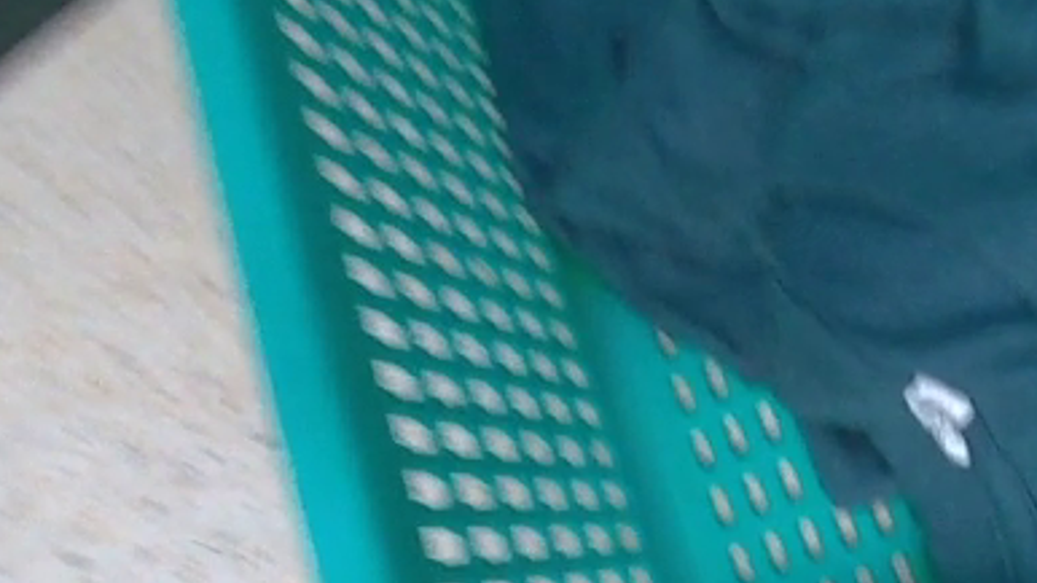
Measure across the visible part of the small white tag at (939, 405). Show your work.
Real size ~ 1.9 cm
Opposite edges: (916, 375), (968, 443)
Apparent size = sqrt((968 - 916)**2 + (443 - 375)**2) = 86 px
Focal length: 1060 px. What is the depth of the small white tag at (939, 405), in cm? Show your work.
Distance from the camera = focal length * real size / apparent size = 1060 * 1.9 / 86 = 23.4 cm
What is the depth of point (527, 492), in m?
0.214
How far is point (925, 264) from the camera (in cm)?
21.4
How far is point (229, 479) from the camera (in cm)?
29.7
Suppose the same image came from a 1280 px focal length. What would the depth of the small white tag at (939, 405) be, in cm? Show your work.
Distance from the camera = focal length * real size / apparent size = 1280 * 1.9 / 86 = 28.3 cm
